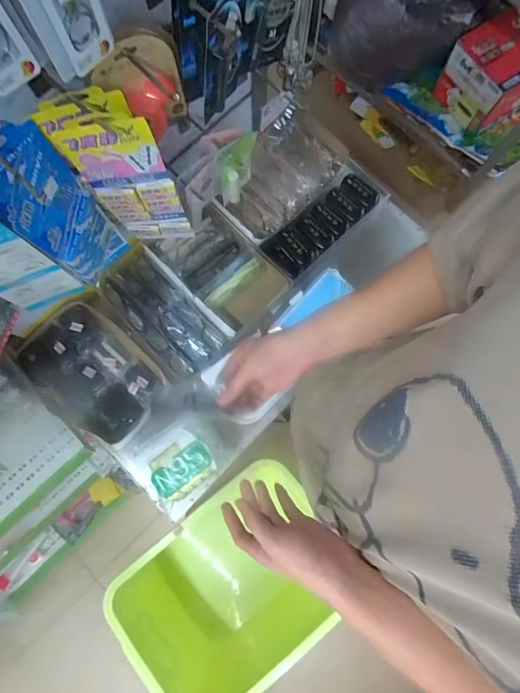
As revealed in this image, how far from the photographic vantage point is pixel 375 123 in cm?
162.8

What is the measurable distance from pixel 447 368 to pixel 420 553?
15.2 cm

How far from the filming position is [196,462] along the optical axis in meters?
0.657

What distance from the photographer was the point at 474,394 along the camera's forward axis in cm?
24.7

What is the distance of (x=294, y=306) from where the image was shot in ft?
2.441

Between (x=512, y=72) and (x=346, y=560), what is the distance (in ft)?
5.571

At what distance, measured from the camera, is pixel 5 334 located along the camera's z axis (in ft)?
2.005

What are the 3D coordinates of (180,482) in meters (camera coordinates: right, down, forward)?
(-0.136, 0.234, 0.654)

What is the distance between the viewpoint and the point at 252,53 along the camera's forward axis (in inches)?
20.08

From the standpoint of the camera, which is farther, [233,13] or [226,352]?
[226,352]

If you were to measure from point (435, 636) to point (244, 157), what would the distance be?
0.681 m

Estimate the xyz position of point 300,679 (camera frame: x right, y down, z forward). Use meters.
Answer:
(0.144, 1.184, 1.357)

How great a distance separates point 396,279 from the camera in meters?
0.445

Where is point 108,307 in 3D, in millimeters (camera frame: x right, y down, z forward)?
(-305, -78, 765)

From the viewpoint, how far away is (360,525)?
393 mm

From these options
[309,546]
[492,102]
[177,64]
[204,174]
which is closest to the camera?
[309,546]

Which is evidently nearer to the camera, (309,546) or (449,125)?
(309,546)

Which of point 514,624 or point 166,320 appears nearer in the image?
point 514,624

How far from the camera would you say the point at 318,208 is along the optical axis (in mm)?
772

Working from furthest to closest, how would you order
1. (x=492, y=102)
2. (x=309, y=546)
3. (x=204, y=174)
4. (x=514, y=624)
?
(x=492, y=102) → (x=204, y=174) → (x=309, y=546) → (x=514, y=624)

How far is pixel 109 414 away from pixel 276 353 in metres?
0.437

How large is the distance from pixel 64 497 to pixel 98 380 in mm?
400

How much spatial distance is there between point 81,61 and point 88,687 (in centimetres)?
243.0
